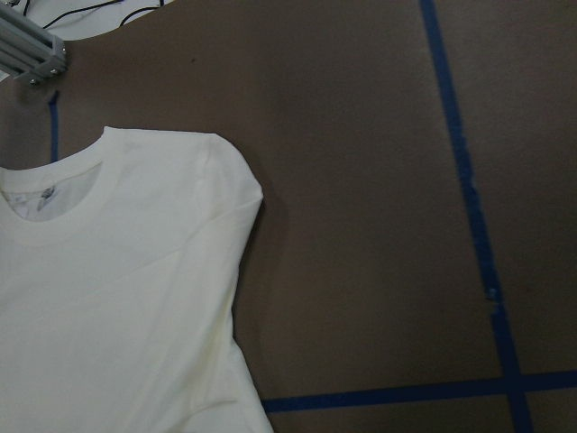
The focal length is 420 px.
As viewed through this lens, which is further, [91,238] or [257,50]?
[91,238]

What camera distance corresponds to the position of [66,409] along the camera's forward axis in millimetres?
392

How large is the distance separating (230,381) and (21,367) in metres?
0.248

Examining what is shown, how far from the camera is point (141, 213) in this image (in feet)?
1.326

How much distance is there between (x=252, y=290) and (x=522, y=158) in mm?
224

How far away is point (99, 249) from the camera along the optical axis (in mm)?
415

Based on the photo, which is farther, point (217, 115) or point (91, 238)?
point (91, 238)

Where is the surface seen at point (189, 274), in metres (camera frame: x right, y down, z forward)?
(-0.089, 0.053, 0.370)

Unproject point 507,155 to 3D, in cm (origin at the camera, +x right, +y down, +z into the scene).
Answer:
(15.2, -4.2, 29.2)

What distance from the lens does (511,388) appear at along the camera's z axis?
0.267 metres

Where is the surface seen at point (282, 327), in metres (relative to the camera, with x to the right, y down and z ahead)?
(-0.006, 0.089, 0.331)

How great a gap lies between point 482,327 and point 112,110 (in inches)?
15.84

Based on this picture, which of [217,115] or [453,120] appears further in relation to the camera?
[217,115]

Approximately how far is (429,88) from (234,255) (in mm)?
205

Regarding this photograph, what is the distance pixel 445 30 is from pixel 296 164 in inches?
6.16

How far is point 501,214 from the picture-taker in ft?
0.940

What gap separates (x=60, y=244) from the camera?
43.5 centimetres

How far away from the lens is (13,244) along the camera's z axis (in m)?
0.461

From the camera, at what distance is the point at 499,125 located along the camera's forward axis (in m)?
0.297

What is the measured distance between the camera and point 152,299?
14.98 inches

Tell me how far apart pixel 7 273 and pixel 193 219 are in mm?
242

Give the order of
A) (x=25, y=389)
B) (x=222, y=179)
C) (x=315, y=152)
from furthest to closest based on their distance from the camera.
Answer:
(x=25, y=389)
(x=222, y=179)
(x=315, y=152)

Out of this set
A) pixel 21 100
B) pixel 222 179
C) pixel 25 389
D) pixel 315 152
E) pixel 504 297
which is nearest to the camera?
pixel 504 297
